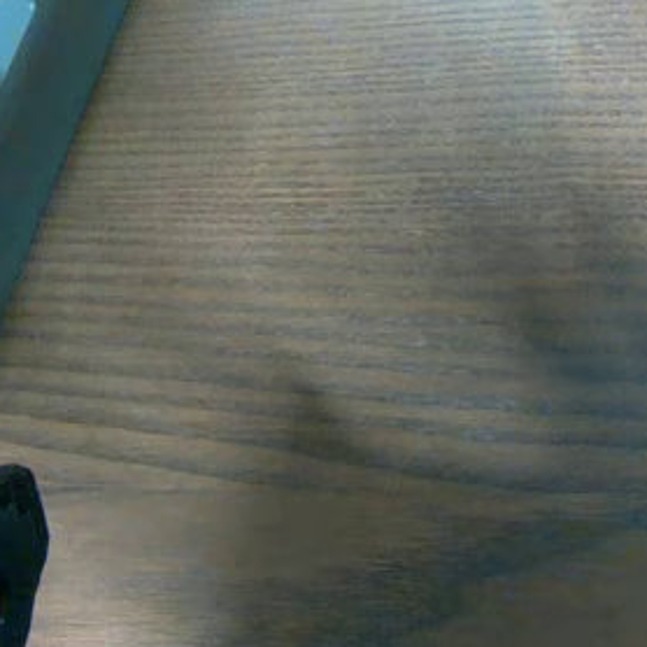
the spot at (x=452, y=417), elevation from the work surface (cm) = 0
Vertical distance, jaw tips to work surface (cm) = 7
